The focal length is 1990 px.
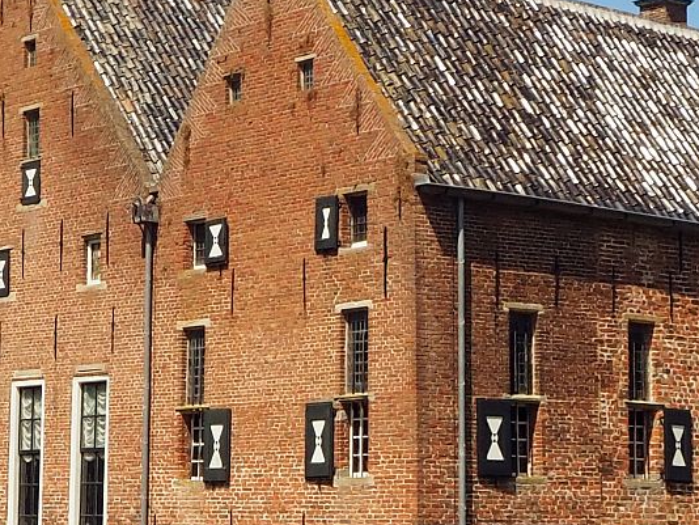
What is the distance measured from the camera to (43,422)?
3250cm

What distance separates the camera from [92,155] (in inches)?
1271

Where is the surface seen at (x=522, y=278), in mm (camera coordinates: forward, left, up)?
(27064, -2349, -213)

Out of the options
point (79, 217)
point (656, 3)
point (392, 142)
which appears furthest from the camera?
point (656, 3)

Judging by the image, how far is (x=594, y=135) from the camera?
29427 mm

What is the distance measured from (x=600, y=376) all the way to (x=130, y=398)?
7505 mm

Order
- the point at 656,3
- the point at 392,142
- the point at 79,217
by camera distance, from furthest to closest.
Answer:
the point at 656,3, the point at 79,217, the point at 392,142

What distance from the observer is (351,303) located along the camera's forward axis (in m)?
26.9

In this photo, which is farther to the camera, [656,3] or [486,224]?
[656,3]

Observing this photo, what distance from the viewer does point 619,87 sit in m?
31.2

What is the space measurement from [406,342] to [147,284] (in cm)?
585

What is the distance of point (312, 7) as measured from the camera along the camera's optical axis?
2834cm

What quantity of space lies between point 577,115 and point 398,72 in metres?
3.20

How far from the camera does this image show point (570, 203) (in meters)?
27.3

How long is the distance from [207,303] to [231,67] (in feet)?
11.5

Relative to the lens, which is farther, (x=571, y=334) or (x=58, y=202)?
(x=58, y=202)

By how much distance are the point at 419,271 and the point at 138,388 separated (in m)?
6.35

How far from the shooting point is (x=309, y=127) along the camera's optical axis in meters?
28.0

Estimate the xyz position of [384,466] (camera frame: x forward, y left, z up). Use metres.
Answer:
(26.11, -0.45, -2.68)

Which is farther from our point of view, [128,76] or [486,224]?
[128,76]

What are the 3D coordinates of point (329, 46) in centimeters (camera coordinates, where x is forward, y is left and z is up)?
(2786, 28, 302)

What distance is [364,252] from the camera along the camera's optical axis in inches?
1057

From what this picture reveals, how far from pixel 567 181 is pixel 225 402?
5.86m
